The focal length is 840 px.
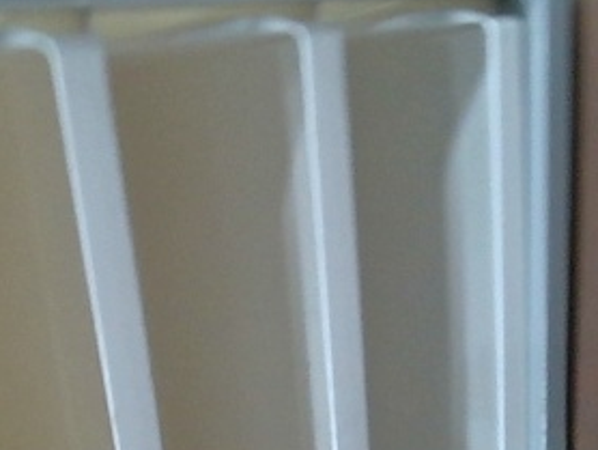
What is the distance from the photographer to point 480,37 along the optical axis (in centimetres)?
26.5

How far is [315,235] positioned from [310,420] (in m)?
0.060

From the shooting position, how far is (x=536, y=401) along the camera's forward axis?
11.12 inches

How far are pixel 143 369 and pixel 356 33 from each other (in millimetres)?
109

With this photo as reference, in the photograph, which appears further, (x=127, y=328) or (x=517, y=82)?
(x=517, y=82)

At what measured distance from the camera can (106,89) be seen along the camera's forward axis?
7.91 inches

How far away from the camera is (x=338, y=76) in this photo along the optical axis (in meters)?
0.234

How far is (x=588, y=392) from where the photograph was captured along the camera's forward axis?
28.2 centimetres

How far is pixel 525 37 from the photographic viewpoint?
0.267 metres

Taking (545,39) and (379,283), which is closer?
(545,39)

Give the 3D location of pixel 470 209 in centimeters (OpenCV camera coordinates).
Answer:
(5.7, -0.4, 28.5)

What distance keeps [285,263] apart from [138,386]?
6.7 cm

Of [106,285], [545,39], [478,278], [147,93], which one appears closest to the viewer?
[106,285]

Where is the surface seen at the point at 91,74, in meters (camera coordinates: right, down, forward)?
(-0.048, -0.034, 0.199)

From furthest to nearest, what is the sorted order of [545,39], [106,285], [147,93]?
[545,39]
[147,93]
[106,285]

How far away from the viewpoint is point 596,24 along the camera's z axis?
266 millimetres

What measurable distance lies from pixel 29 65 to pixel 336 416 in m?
0.129

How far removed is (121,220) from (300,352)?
0.259 ft

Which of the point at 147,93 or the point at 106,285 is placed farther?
the point at 147,93

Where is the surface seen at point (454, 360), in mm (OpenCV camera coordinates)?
(56, 49, 299)

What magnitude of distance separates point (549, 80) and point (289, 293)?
10.4 cm

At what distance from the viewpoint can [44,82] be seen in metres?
0.200

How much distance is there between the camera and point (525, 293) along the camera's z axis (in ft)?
0.916
